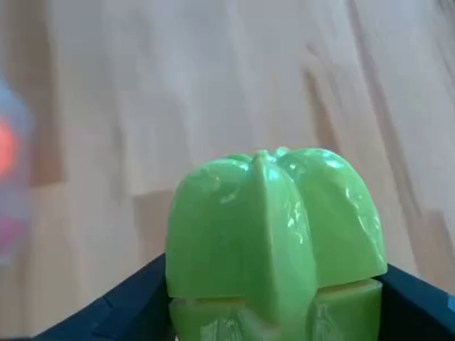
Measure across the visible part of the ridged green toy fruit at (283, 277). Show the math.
Physical span ~ 4.7 cm
Opposite edges: (166, 277), (372, 277)
Apparent span = 372 - 166 = 206 px
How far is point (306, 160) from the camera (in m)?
0.085
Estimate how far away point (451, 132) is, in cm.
25.2
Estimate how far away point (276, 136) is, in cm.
25.6
